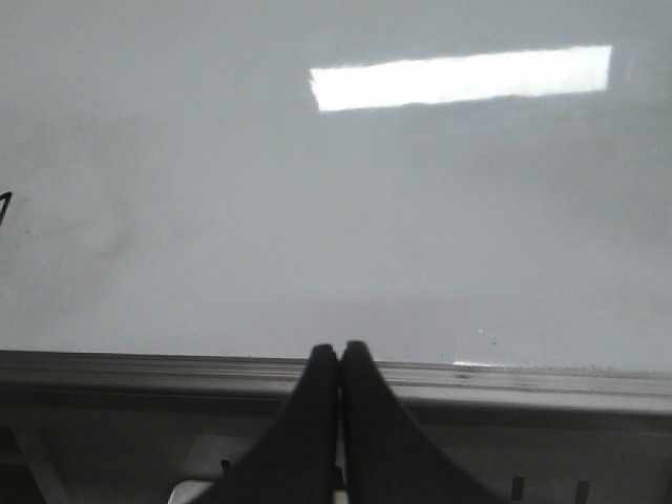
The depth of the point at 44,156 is 12.4 inches.
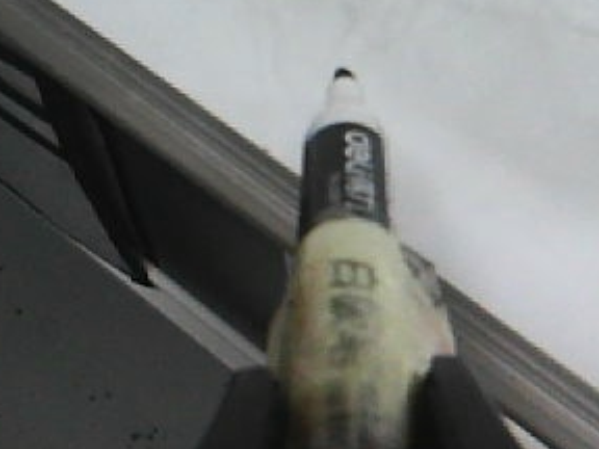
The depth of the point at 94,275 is 47.0 inches.
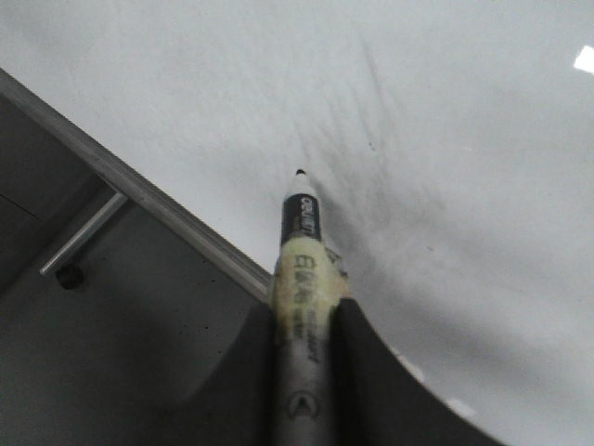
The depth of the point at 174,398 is 41.9 inches.
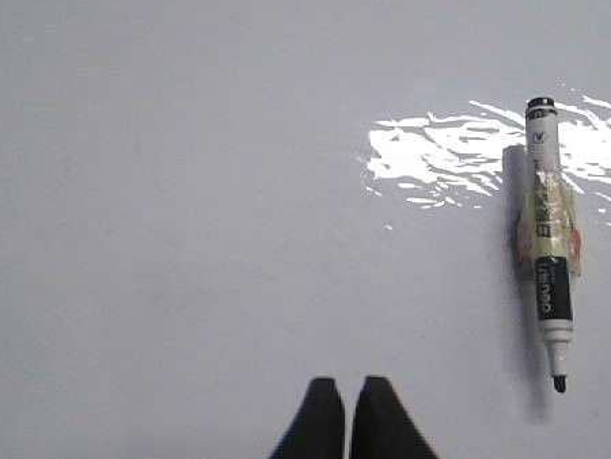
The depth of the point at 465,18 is 14.3 inches.
